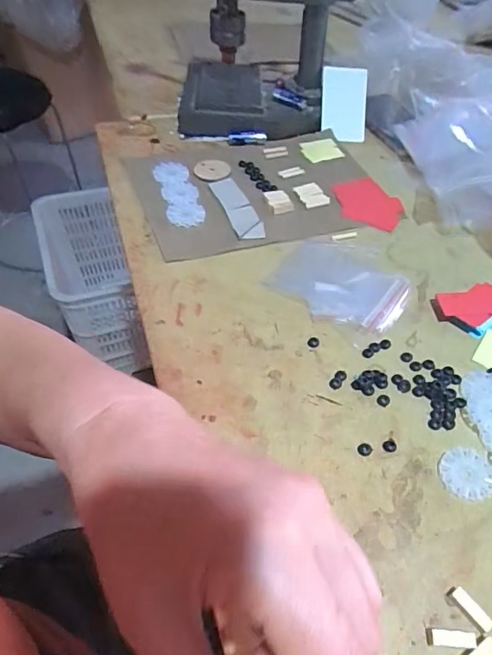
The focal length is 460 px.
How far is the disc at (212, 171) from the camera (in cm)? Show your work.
Edge pixels: (193, 171), (231, 171)
True span ~ 4.5 cm
Apparent span = 231 - 193 = 38 px
Distance from the camera = focal length * true span / apparent span = 460 * 4.5 / 38 = 54.5 cm
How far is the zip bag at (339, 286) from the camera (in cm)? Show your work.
Edge pixels: (282, 259), (400, 317)
True span ~ 12.8 cm
Apparent span = sqrt((400 - 282)**2 + (317 - 259)**2) = 131 px
Distance from the camera = focal length * true span / apparent span = 460 * 12.8 / 131 = 44.9 cm
